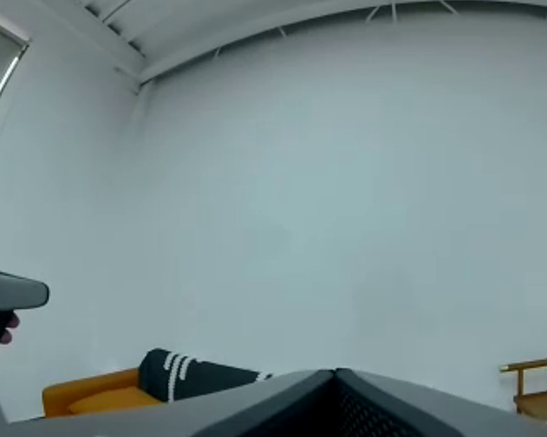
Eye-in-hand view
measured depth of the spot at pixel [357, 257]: 99.1 cm.
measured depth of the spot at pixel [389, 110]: 109.3 cm.
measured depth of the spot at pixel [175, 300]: 141.6 cm.
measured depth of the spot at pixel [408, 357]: 79.1 cm.
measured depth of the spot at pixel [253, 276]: 120.6 cm.
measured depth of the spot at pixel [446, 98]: 97.1 cm.
